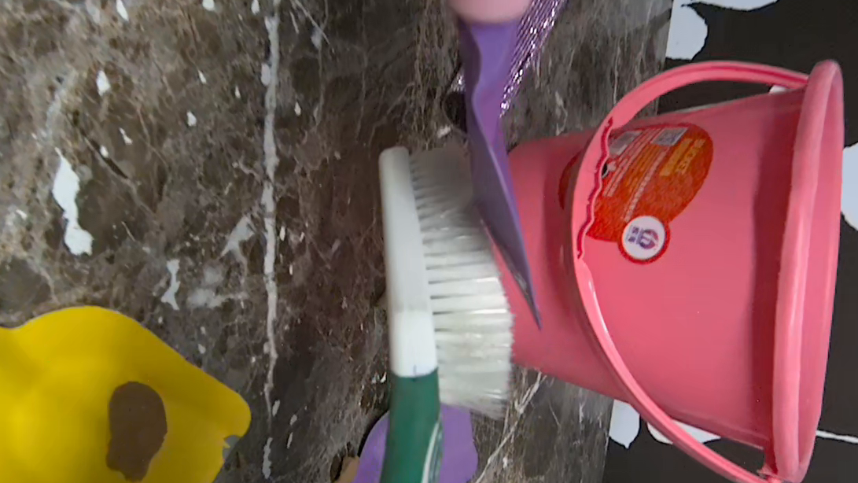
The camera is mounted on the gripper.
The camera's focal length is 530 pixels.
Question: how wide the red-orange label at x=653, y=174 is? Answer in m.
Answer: 0.049 m

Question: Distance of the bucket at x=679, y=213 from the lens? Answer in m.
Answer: 0.262 m

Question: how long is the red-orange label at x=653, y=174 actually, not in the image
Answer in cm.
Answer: 7.2 cm

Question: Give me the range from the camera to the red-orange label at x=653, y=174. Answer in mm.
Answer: 279 mm

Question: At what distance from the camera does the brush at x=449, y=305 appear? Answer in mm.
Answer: 121 mm

